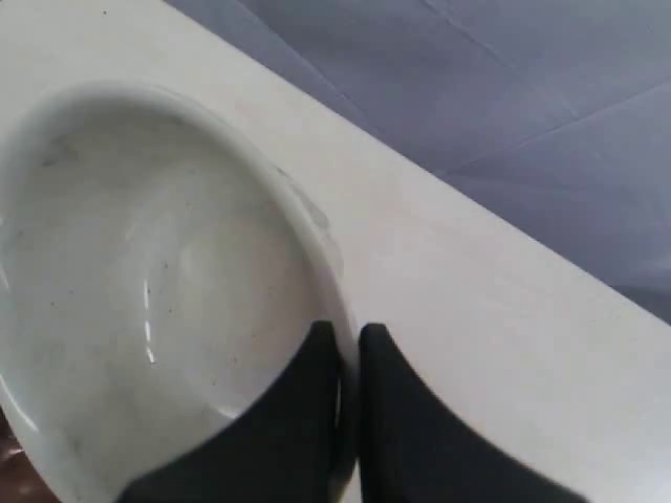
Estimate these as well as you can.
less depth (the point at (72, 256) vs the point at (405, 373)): point at (405, 373)
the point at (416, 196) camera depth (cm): 39.7
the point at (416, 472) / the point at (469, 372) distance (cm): 34.3
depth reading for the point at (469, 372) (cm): 38.4
